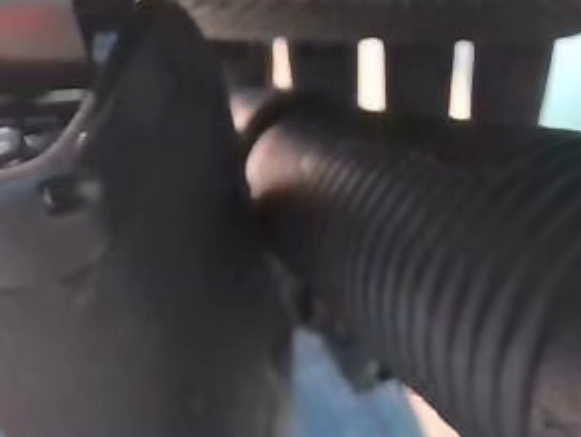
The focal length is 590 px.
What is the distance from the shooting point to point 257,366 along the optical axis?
0.086 metres

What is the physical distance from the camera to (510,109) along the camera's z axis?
0.099 m

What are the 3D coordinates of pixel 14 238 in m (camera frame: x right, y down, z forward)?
(-0.025, 0.002, 0.057)

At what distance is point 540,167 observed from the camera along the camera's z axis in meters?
0.059

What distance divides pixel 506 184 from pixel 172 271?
3.8 cm

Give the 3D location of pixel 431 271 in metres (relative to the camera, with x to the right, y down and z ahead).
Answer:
(0.015, 0.006, 0.061)

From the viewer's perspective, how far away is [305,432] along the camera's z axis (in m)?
0.162

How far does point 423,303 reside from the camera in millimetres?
61

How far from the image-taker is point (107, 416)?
0.073 metres

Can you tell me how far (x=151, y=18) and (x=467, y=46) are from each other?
0.049 m

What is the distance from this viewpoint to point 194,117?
0.070 metres

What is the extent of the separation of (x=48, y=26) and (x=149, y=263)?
2.5 centimetres

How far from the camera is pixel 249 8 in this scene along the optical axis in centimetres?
8.3

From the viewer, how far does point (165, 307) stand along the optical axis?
2.70 inches

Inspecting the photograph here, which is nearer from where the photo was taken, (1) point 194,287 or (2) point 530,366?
(2) point 530,366

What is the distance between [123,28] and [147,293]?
0.028 metres

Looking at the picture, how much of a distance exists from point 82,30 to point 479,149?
4.3 cm

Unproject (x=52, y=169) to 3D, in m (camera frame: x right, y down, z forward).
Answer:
(-0.021, -0.004, 0.055)

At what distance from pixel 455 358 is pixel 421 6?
4.1 cm
